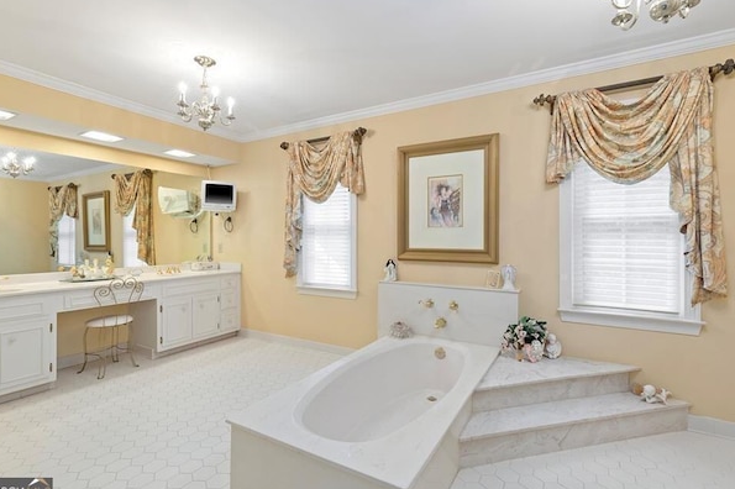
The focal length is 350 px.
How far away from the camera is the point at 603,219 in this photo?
108 inches

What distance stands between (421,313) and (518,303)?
0.88 metres

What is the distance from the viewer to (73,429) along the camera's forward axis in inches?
96.8

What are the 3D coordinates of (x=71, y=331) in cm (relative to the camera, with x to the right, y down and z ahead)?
(-307, 90, 364)

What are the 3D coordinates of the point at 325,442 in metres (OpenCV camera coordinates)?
(-0.20, 0.94, 1.67)

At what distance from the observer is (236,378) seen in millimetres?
3334

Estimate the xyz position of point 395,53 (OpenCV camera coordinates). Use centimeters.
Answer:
(21, -142, 258)

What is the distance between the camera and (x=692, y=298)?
240 cm

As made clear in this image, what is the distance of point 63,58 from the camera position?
8.52ft

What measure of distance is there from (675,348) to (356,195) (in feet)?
9.64

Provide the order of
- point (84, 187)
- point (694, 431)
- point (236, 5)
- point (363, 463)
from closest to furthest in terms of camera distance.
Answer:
point (363, 463) → point (236, 5) → point (694, 431) → point (84, 187)

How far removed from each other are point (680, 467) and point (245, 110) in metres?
4.48

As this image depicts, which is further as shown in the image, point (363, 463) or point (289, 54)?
point (289, 54)

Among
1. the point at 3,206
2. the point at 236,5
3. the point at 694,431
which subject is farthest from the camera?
the point at 3,206

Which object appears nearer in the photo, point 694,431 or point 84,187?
point 694,431

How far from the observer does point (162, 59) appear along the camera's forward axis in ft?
8.58

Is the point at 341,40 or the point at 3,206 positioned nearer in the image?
the point at 341,40

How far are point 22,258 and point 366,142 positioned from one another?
3477mm

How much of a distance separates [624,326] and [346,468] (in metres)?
2.35

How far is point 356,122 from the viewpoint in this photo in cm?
378

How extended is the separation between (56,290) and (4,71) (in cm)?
177

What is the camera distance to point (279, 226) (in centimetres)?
438

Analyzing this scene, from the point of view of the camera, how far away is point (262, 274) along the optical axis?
4516mm
